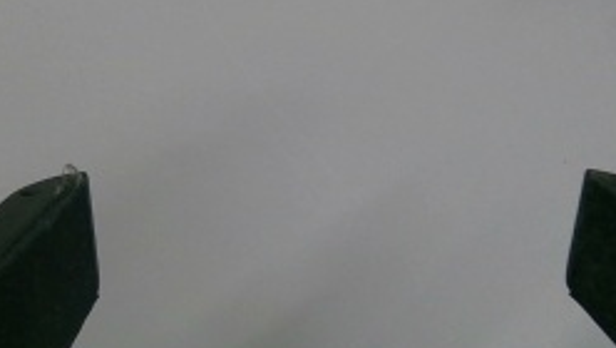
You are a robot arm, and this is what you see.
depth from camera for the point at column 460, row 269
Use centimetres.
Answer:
17.1 centimetres.
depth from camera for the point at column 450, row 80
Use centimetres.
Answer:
22.4 centimetres.
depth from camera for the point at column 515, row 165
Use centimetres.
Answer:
19.8 centimetres.
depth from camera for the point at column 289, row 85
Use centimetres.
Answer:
21.8 centimetres.
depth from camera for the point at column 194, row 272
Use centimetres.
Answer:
16.6 centimetres.
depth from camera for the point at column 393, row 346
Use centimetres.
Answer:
15.6 centimetres.
